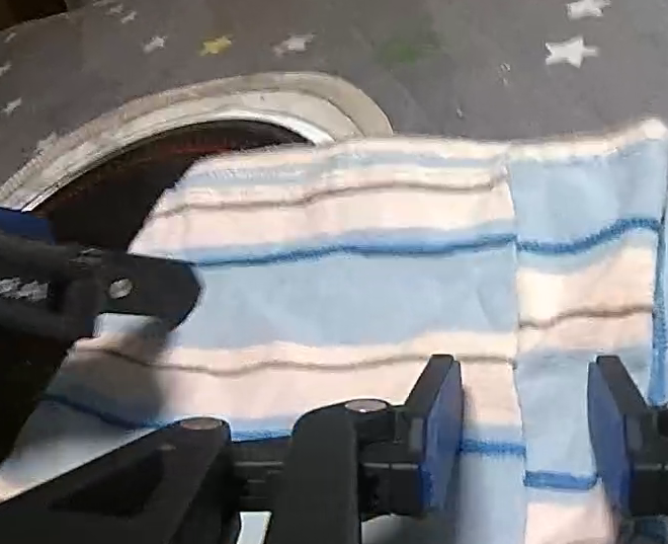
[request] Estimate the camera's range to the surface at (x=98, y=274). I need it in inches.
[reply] The surface at (x=98, y=274) sits about 7.7 in away.
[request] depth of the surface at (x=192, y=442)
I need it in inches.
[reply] Estimated at 3.6 in.
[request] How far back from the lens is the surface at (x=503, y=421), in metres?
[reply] Estimated at 0.159 m.
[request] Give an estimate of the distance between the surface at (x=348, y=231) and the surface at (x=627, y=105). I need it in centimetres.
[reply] Roughly 12.4 cm.
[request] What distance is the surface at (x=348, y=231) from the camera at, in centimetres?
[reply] Somewhere near 22.0 cm.
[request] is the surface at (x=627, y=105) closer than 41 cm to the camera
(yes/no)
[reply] yes
